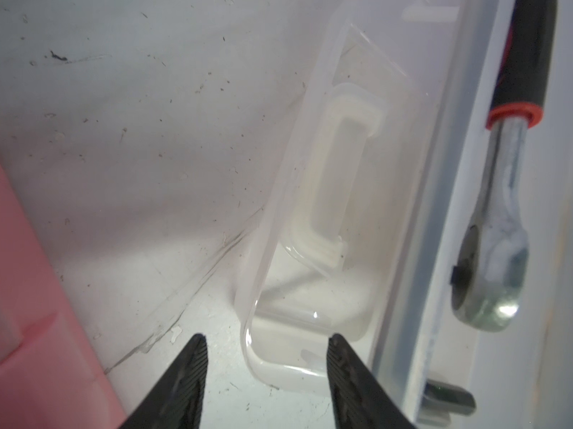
If I drew a straight line from the surface at (x=346, y=126) to the surface at (x=351, y=360), how long would it be? Answer in centimetres. No need to be exact. Format: JSON
Answer: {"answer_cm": 17}
If I drew a straight line from the surface at (x=217, y=331) to the surface at (x=195, y=31), how long would it be? Answer in centimetres. No need to be exact. Format: JSON
Answer: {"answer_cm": 19}
If I drew a straight line from the surface at (x=221, y=257) to the surface at (x=52, y=144), how long would it be? Answer in centimetres. No need to be exact. Format: JSON
Answer: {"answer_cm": 11}
Give the range difference of the surface at (x=279, y=49) relative to the surface at (x=195, y=31). Answer in centimetres. No need to be exact. Format: JSON
Answer: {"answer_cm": 3}
Please tell me the depth of the surface at (x=52, y=144) as seen from the camera. Answer in centimetres. No need to be exact. Format: JSON
Answer: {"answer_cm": 13}
Would you say the surface at (x=346, y=126) sits under 40 cm away from the camera? Format: JSON
Answer: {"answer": true}
